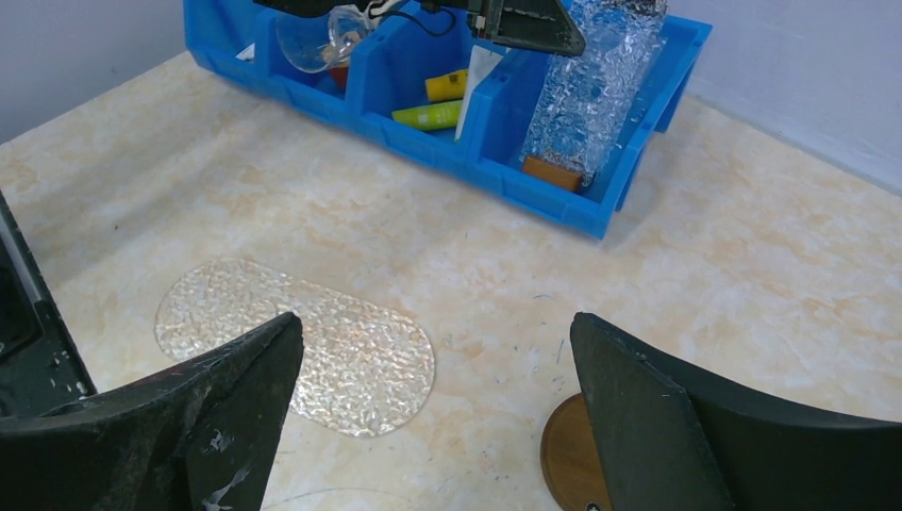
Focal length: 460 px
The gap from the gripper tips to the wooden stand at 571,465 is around 24 centimetres.
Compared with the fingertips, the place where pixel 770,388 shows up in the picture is lower.
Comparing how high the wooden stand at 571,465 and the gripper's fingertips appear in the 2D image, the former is lower.
